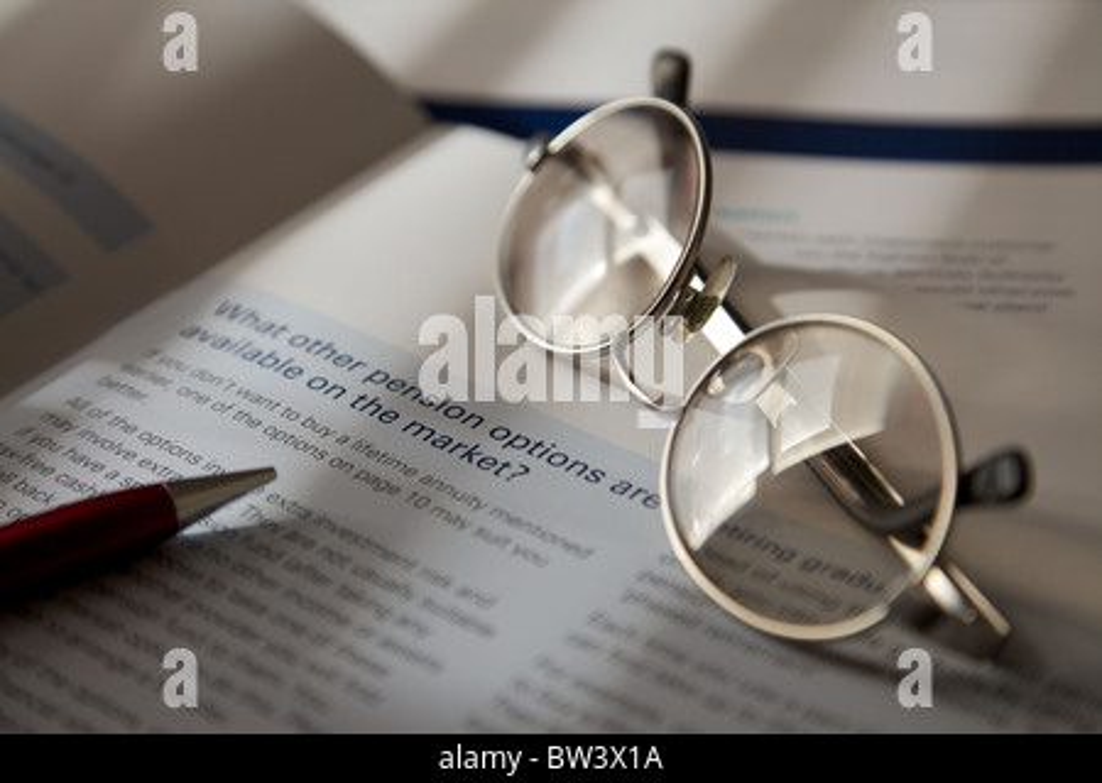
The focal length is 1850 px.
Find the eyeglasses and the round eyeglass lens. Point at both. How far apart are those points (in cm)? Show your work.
Eyeglasses: at (770, 412), depth ≈ 31.2 cm
Round eyeglass lens: at (811, 478), depth ≈ 30.6 cm
Gap in the image plane ≈ 1.3 cm
Depth gap = 31.2 - 30.6 = 0.6 cm
Total distance = √(gap in the image plane² + depth gap²) = √(1.3² + 0.6²) = 1.4 cm
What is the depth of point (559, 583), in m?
0.290
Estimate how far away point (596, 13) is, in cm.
41.6
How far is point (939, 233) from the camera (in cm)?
35.9
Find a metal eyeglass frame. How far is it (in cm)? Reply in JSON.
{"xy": [831, 463], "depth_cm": 30.7}
